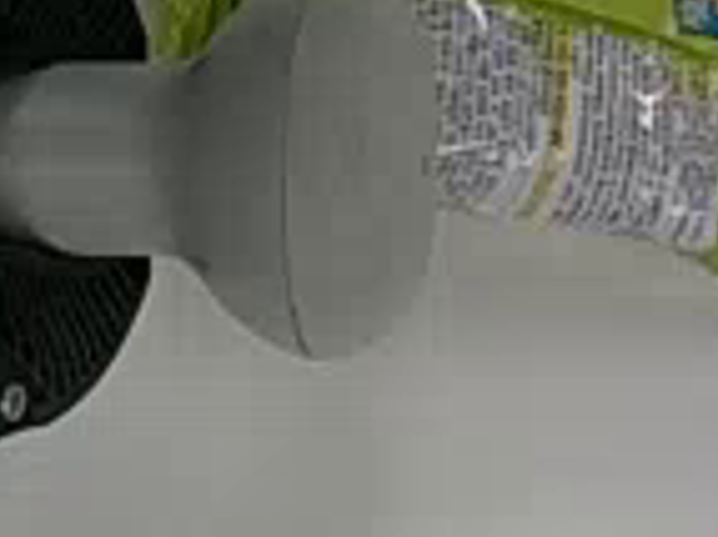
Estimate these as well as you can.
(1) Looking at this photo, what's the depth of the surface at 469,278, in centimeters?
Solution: Approximately 34.0 cm.
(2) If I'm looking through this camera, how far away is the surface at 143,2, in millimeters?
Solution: Roughly 301 mm.
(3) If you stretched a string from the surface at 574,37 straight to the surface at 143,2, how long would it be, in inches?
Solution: Just about 4.7 in.
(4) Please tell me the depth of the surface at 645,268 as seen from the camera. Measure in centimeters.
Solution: 37.2 cm from the camera.
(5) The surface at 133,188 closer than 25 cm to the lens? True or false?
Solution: true
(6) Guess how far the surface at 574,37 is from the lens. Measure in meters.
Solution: Approximately 0.292 m.
